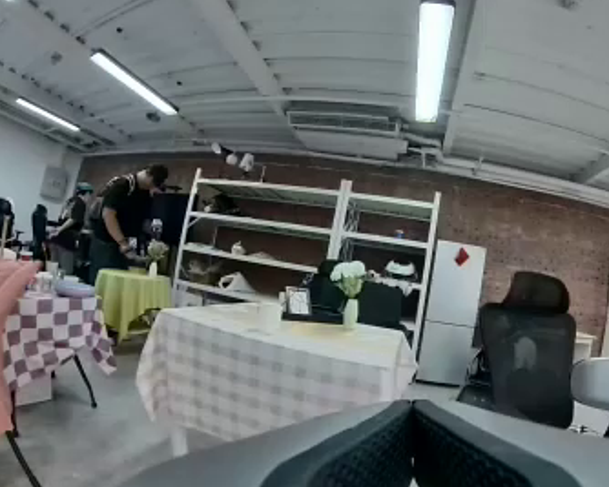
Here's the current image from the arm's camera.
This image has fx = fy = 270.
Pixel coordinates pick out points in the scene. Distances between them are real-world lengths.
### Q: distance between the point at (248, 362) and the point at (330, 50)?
250.4 cm

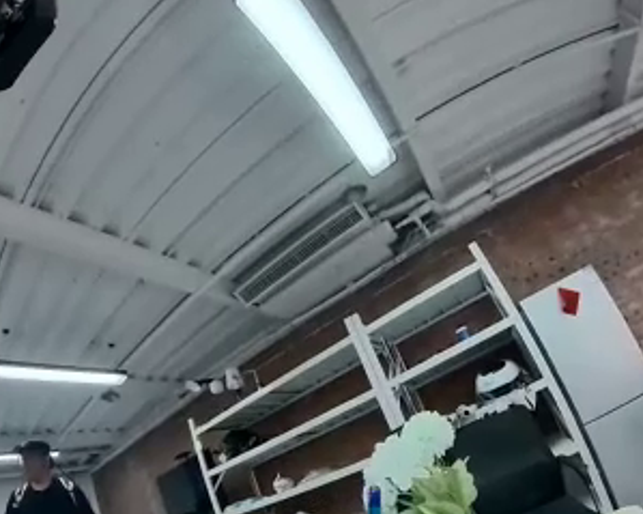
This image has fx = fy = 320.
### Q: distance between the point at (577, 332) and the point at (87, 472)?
717.1 cm

